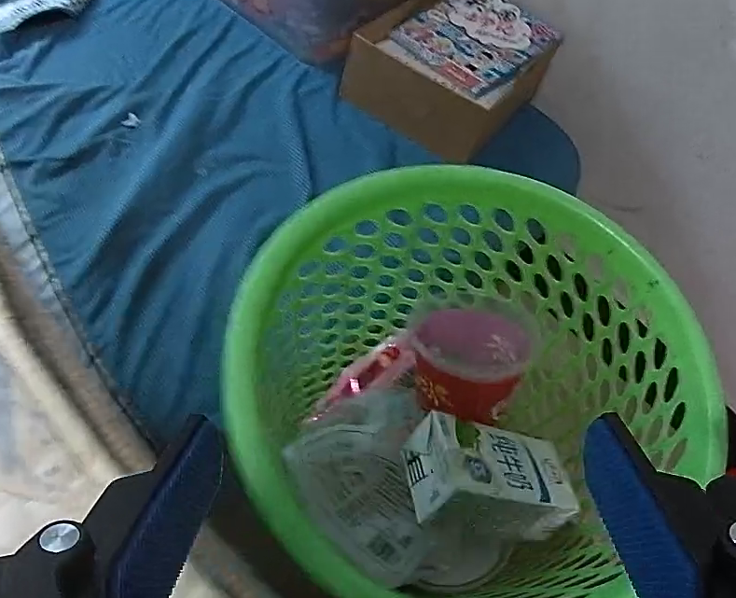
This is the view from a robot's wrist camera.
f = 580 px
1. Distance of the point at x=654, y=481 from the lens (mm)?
87 millimeters
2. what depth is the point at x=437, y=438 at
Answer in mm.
350 millimeters
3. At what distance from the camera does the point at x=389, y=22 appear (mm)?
745 millimeters
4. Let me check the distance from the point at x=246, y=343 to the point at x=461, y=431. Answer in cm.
17 centimeters
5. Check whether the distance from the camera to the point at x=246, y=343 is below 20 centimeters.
no
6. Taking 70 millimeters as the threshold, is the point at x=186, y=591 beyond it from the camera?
yes
